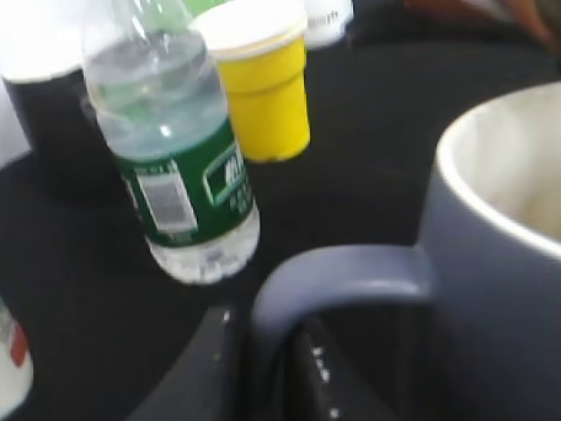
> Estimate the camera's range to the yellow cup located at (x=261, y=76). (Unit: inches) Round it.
14 inches
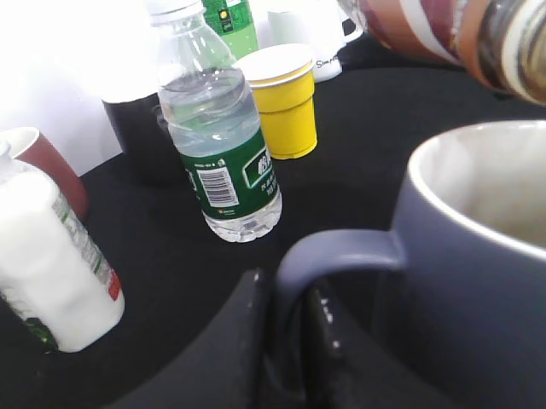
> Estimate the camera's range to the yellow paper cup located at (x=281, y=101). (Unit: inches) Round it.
14 inches
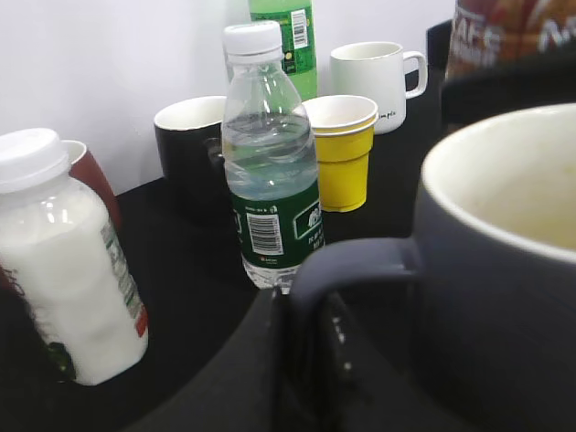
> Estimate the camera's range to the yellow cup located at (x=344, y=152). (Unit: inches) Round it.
14 inches
